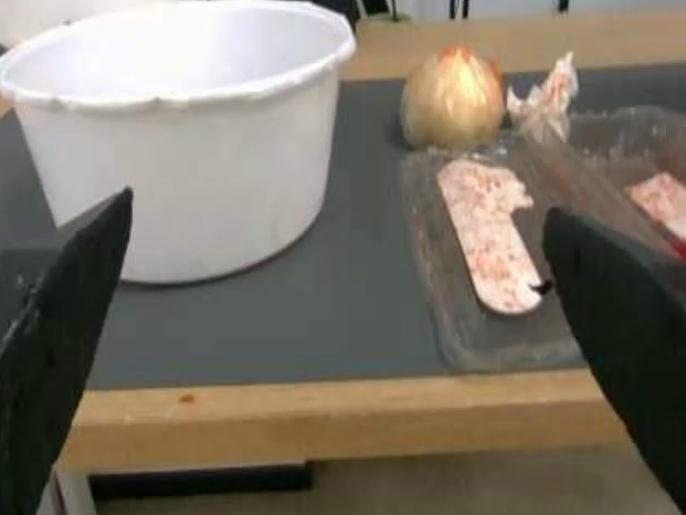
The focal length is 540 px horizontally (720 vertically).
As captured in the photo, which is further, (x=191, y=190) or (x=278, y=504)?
(x=278, y=504)

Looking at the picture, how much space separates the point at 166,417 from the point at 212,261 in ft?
0.27

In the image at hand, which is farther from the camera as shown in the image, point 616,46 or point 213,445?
point 616,46

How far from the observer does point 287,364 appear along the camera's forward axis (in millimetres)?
267

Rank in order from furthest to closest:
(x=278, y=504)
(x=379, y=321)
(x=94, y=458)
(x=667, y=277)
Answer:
(x=278, y=504), (x=379, y=321), (x=94, y=458), (x=667, y=277)

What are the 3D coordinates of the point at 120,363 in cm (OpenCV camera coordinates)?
(-11.3, 4.1, 26.7)

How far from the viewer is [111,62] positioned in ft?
1.30

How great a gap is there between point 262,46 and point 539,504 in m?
1.02

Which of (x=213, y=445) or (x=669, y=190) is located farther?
(x=669, y=190)

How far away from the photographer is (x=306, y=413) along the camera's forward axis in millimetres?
247

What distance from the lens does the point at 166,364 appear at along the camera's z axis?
0.875 feet

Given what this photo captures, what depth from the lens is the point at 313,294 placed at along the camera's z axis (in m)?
0.31

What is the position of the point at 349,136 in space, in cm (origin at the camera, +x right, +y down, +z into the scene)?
(0.5, -8.0, 47.2)

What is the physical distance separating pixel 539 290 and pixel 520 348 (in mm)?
48

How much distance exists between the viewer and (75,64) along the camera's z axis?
1.220 feet

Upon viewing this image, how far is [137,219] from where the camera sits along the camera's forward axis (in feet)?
0.93

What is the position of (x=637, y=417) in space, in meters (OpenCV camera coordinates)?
(0.052, 0.021, 0.101)

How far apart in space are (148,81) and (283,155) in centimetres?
18.3

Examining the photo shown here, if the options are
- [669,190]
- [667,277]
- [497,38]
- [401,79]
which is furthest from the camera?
[497,38]

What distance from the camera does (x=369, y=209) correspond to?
0.38 meters

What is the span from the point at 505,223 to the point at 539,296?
0.05 metres

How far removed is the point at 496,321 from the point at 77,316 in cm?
23.1

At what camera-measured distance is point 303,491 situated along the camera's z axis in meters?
1.19
